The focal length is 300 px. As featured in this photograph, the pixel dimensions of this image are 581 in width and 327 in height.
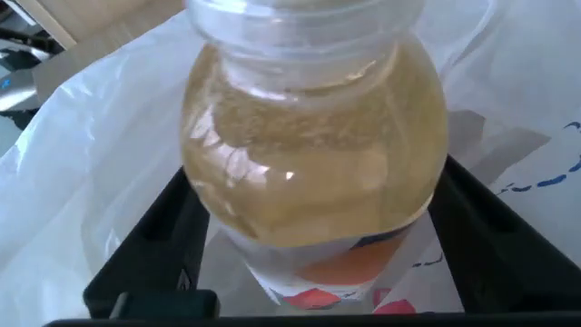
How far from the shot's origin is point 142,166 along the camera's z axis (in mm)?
157

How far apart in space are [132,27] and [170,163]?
300mm

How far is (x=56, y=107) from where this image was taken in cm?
13.4

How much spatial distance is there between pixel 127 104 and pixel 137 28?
0.942 feet

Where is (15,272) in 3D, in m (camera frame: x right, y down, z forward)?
(-0.124, 0.051, 0.133)

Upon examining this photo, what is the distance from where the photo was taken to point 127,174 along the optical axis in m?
0.15

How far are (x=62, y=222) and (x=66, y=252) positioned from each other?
0.02 m

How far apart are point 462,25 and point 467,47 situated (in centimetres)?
1.2

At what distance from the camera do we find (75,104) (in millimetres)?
135

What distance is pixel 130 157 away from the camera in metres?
0.15

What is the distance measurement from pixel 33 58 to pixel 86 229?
5.294ft

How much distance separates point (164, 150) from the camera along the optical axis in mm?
160

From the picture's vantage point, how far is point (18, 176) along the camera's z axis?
0.432 feet

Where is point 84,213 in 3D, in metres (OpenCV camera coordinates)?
(-0.102, 0.027, 0.148)

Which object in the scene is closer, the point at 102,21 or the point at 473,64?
the point at 473,64

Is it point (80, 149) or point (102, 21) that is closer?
point (80, 149)

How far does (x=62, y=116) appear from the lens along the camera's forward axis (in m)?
0.13

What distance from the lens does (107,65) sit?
142 millimetres

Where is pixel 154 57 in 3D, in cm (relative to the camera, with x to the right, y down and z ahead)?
(-6.7, -5.2, 14.9)

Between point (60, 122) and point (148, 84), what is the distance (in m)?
0.04
